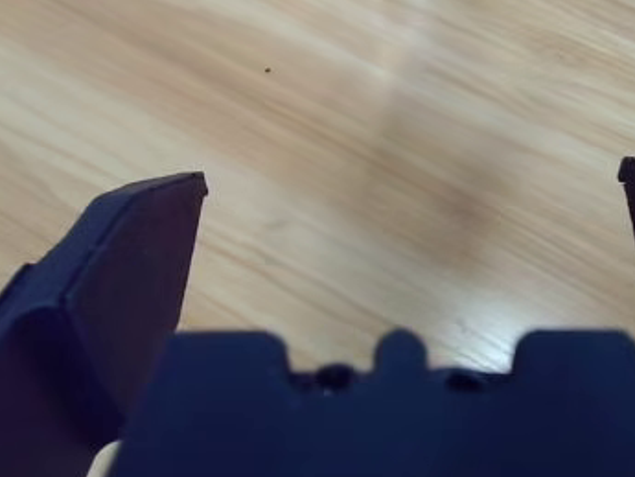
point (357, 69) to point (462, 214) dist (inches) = 4
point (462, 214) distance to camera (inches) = 12
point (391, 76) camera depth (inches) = 12
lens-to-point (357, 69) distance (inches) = 12
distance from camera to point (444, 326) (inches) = 11
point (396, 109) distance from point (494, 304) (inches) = 5
